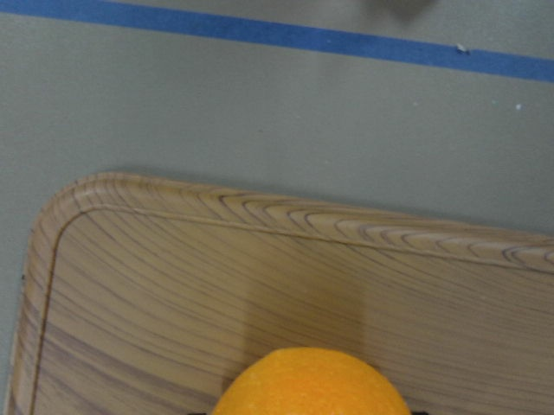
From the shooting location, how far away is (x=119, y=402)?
15.3 centimetres

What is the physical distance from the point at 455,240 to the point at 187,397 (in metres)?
0.122

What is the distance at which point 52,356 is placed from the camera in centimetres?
15.3

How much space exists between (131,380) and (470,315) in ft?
0.443

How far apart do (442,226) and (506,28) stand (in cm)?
9.3

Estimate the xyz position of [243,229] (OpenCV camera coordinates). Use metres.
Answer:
(-0.013, 0.008, 0.156)

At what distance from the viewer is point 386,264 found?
0.521ft

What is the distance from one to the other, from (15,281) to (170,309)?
6.8cm

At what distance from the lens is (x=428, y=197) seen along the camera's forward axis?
0.568ft

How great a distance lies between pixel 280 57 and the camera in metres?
0.170

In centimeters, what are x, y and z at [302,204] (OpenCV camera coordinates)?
(1.0, -0.2, 16.4)

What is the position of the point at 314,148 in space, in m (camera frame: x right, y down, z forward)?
(0.016, -0.026, 0.171)

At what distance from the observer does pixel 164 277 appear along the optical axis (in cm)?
15.5

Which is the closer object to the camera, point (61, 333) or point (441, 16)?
point (61, 333)

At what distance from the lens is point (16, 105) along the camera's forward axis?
0.165 meters

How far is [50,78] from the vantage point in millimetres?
166

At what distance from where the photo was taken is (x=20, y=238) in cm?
16.4

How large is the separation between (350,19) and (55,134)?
0.435 feet

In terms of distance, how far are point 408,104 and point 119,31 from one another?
0.413 feet
